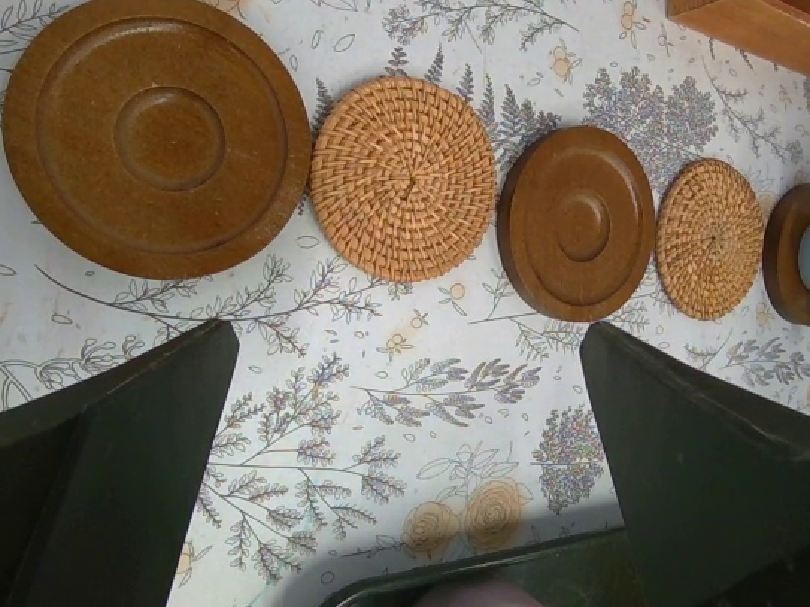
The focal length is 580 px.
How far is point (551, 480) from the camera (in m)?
0.34
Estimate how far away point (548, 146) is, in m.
0.31
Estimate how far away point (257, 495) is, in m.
0.25
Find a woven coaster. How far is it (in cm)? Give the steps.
Location: (403, 161)
Endpoints: (361, 269), (445, 91)
Size in the image = sqrt((445 - 361)^2 + (269 - 91)^2) = 197 px
Real size ≈ 9.5 cm
Distance = focal length * real size / size in the image = 580 * 9.5 / 197 = 28.0 cm
